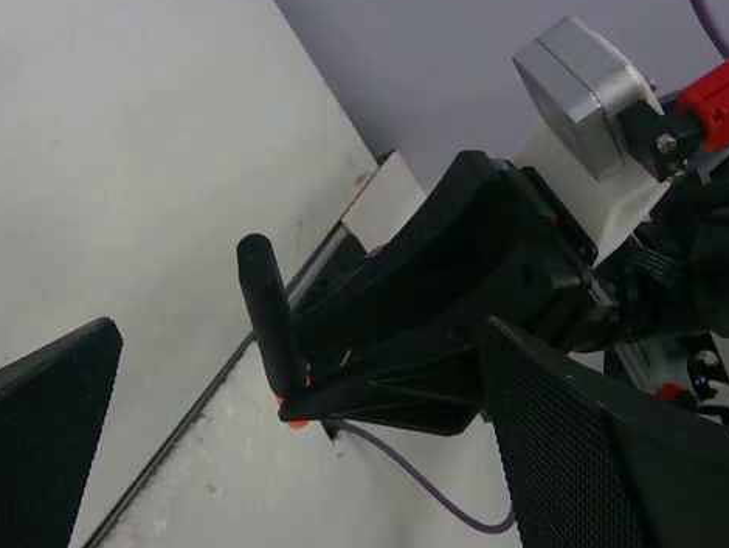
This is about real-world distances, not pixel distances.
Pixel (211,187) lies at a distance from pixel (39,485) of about 444 mm.
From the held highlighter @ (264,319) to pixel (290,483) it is 319 mm.
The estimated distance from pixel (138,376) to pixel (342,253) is 276 mm.
